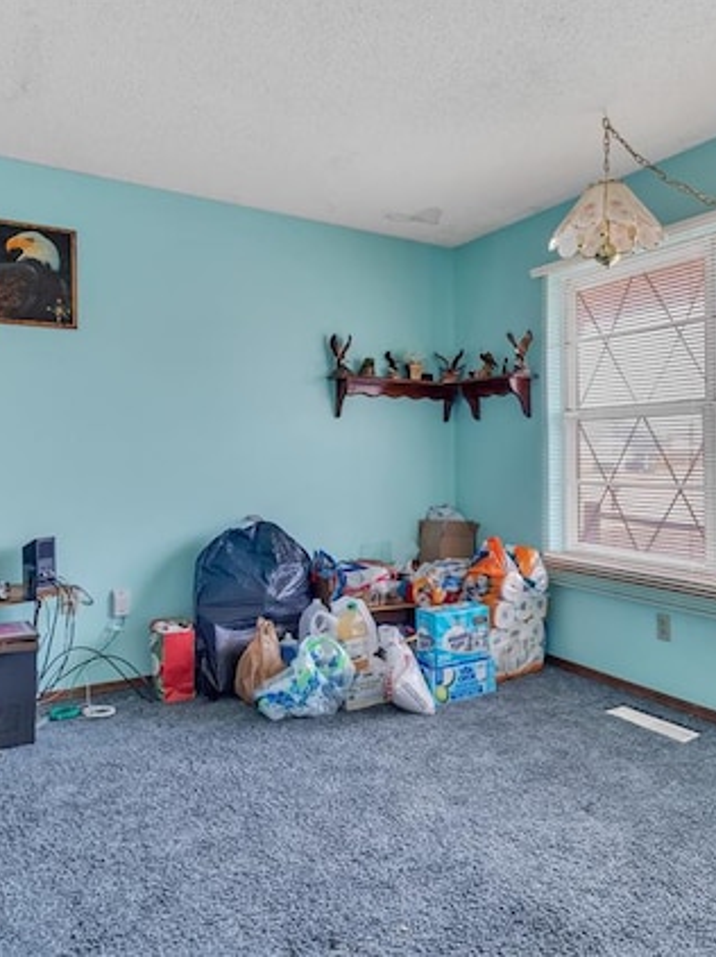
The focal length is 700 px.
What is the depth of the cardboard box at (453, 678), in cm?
337.1
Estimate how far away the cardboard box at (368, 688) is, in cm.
321.3
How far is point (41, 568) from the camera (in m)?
3.077
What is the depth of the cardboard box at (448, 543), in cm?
435.4
